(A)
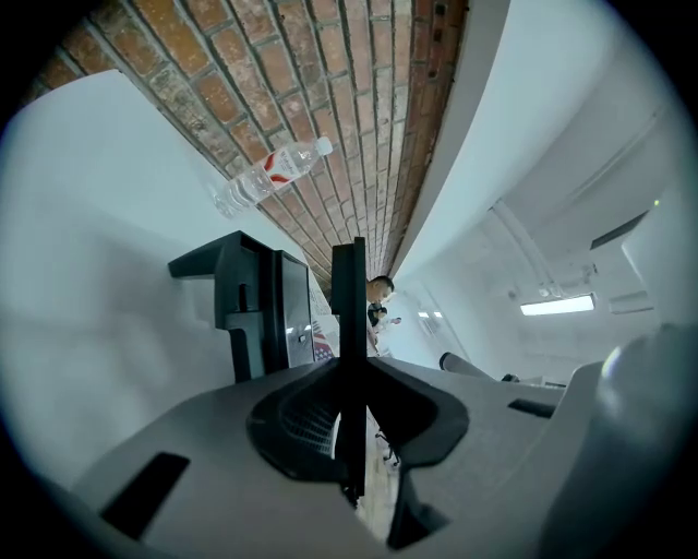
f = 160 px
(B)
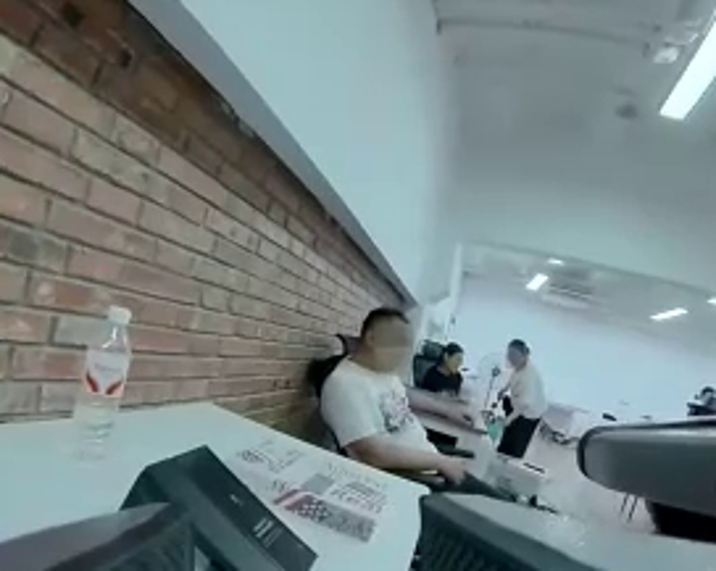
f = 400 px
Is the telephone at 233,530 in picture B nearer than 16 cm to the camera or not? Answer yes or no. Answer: No.
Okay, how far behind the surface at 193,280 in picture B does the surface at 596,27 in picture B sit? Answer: 88.8 cm.
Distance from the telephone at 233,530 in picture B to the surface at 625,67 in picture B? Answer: 310.1 cm.
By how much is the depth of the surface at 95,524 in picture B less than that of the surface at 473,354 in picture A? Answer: 262.2 cm.
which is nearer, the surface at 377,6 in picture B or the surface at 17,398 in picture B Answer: The surface at 17,398 in picture B.
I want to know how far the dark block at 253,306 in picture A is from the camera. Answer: 11.7 cm.
